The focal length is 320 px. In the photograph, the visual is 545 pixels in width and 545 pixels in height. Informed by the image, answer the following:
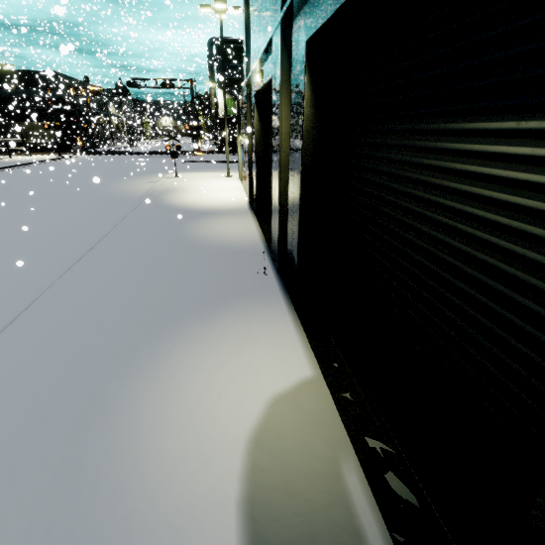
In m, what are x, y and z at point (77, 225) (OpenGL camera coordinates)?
(-7.53, 1.81, -12.20)

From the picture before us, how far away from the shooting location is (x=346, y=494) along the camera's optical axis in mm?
2969

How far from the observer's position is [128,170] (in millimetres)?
28540

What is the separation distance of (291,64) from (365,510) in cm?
667

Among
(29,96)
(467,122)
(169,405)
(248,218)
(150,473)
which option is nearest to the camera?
(467,122)

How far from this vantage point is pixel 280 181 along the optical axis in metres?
6.66

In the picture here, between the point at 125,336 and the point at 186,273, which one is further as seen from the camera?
the point at 186,273

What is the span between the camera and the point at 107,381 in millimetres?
4241

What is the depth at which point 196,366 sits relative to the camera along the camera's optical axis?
4.56m

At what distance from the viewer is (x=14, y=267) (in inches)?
334

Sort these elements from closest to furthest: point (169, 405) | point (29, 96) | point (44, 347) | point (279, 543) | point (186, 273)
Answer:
point (279, 543)
point (169, 405)
point (44, 347)
point (186, 273)
point (29, 96)

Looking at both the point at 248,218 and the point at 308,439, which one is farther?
the point at 248,218

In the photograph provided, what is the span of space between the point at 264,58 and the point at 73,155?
4424 centimetres

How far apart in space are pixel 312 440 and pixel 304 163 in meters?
4.29

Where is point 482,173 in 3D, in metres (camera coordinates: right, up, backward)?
(1.41, 0.66, -2.13)

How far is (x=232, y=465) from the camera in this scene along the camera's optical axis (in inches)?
127

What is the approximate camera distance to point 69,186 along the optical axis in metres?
20.4

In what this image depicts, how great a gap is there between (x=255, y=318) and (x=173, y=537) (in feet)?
11.1

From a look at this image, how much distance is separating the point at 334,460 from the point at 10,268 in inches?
370

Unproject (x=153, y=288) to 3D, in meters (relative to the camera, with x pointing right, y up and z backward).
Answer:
(-2.56, -0.35, -6.77)

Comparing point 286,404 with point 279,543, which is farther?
point 286,404

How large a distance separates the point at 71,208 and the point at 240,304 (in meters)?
12.8

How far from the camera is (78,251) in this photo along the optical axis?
8737 millimetres
